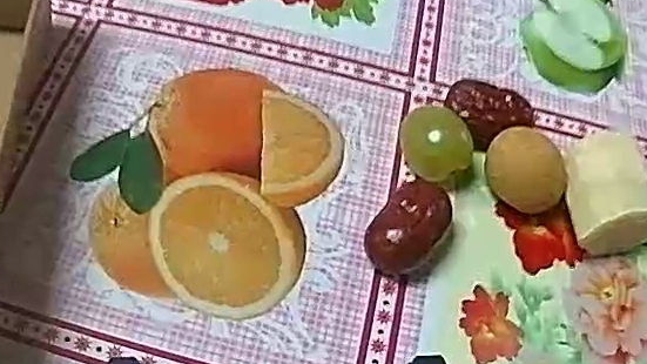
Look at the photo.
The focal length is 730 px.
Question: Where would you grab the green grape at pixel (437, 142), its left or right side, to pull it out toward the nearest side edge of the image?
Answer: right

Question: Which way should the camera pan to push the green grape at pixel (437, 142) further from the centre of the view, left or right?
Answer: left

